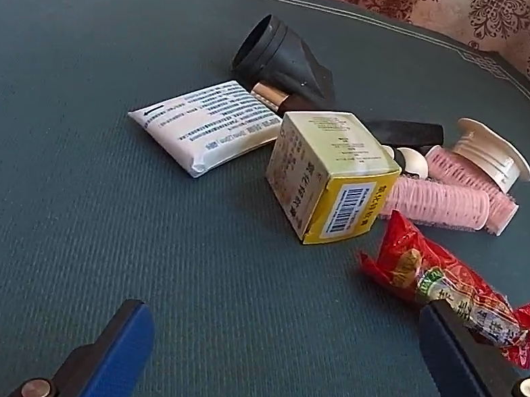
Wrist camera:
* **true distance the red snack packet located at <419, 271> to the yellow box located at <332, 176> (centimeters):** 6
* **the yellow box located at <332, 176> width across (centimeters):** 6
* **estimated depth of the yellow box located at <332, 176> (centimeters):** 18
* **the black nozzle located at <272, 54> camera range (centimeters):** 27
